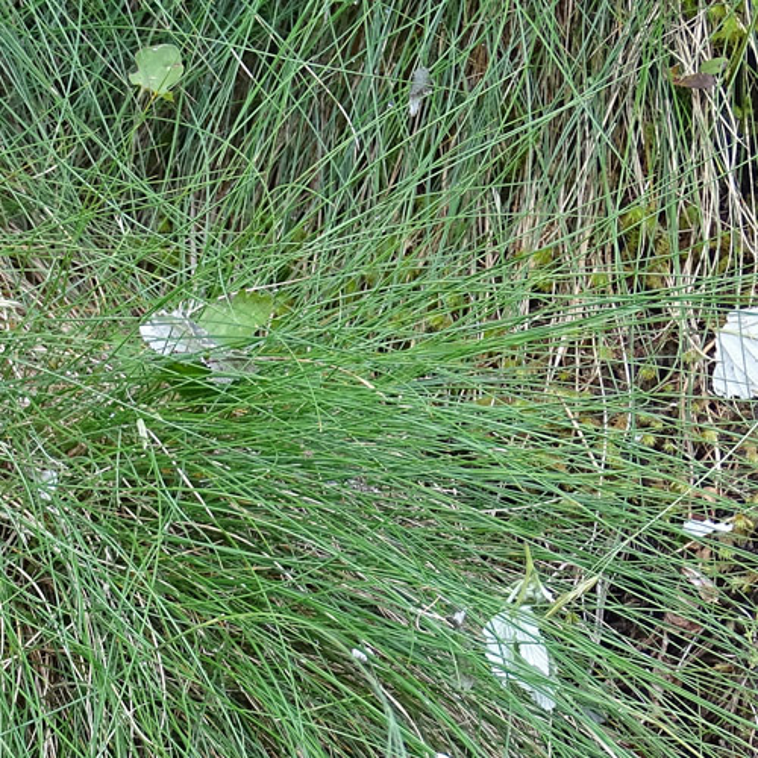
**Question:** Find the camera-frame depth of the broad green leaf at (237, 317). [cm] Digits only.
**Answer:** 101.7

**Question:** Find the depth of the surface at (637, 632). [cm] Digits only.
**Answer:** 109.5

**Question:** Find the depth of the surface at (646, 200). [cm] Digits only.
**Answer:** 112.9

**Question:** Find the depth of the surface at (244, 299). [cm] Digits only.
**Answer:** 102.3

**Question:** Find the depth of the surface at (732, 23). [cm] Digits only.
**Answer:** 112.5

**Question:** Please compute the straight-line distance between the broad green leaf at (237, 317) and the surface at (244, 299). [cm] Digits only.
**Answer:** 1.3

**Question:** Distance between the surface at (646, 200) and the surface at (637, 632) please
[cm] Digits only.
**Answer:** 28.0

